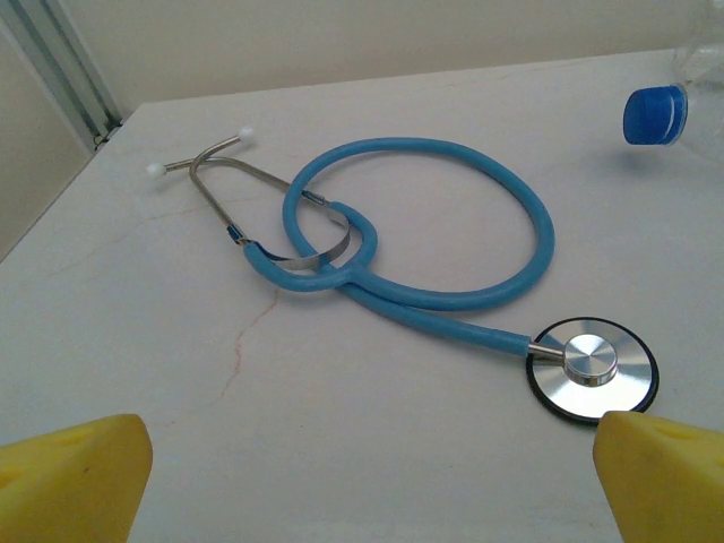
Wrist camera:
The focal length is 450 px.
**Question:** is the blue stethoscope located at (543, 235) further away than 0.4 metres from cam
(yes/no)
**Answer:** no

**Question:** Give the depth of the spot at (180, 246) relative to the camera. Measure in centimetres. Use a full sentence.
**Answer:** The spot at (180, 246) lies at roughly 26.8 centimetres from the camera.

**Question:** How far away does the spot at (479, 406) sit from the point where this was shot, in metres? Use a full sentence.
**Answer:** The distance from the camera to the spot at (479, 406) is 0.173 metres.

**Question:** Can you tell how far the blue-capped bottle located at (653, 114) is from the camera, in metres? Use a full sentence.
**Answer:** The camera is separated from the blue-capped bottle located at (653, 114) by 0.232 metres.

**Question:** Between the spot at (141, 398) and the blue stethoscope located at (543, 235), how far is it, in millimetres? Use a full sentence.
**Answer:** In the real scene, the blue stethoscope located at (543, 235) and the spot at (141, 398) are separated by 206 millimetres, point to point.

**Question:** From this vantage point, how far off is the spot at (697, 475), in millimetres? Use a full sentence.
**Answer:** The estimated depth of the spot at (697, 475) from the camera is 67 millimetres.

